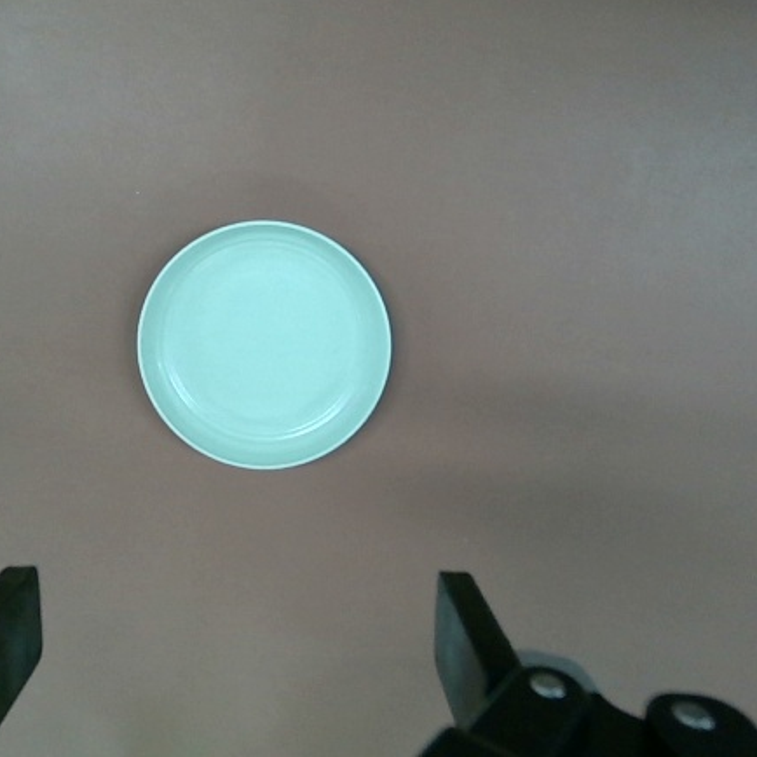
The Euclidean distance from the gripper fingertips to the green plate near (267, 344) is 0.390 meters.
